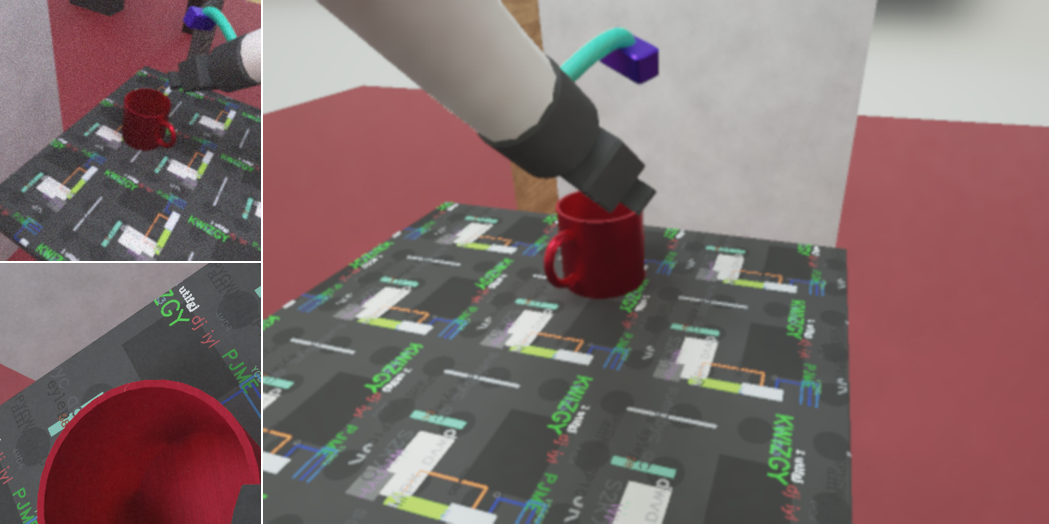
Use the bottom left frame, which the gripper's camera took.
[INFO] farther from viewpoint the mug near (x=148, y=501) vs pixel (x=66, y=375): Pixel (x=66, y=375)
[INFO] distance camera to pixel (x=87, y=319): 81 cm
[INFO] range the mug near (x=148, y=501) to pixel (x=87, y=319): 63 cm
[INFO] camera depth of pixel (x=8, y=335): 77 cm
